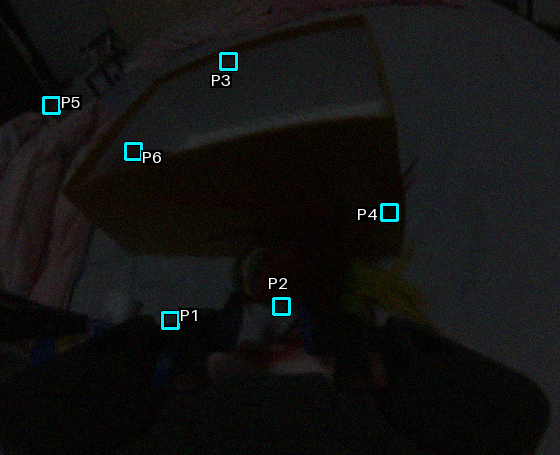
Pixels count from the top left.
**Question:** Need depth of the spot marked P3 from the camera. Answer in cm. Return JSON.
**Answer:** {"estimate_cm": 29.6}

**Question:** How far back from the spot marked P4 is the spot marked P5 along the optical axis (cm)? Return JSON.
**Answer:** {"estimate_cm": 105.8}

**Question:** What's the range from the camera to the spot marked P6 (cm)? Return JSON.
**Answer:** {"estimate_cm": 25.0}

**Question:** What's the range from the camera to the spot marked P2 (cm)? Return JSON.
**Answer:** {"estimate_cm": 20.9}

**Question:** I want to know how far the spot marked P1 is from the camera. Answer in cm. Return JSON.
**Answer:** {"estimate_cm": 23.0}

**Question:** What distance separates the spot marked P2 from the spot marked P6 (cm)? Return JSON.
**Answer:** {"estimate_cm": 20.1}

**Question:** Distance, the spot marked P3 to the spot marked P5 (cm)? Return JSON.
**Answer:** {"estimate_cm": 169.7}

